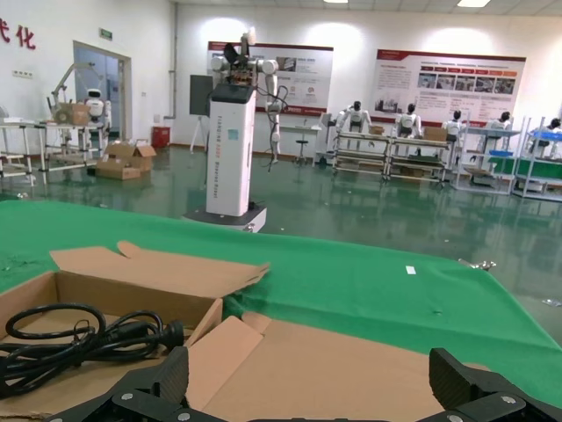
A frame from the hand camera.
Please report how much more distance separates the camera from the spot at pixel column 408, row 80 than from the lid near column 343, row 370. A rough figure will do.
=> Around 5.6m.
camera to the spot at pixel column 157, row 194 longer than camera to the spot at pixel column 277, row 32? Reply YES or NO.
=> NO.
Checking: how far is the spot at pixel column 380, row 77 from my camera right now? A rough figure will do.
=> Around 6.1m.
Give me the direct distance from the spot at pixel column 403, row 156 to the spot at pixel column 233, row 374. A rough figure will do.
=> Around 5.9m.
Which one is less deep in the scene, the spot at pixel column 233, row 374 or the spot at pixel column 403, row 156?
=> The spot at pixel column 233, row 374.
please estimate depth for the spot at pixel column 375, row 69
A rough figure will do.
=> Around 6.1m.
What's the straight distance from the spot at pixel column 375, row 69 over to the lid near column 343, row 370? A rough figure will do.
=> Around 6.5m.
How much distance lies between the spot at pixel column 380, row 77 and the spot at pixel column 157, row 194, point to point? A rough figure will do.
=> Around 4.4m.
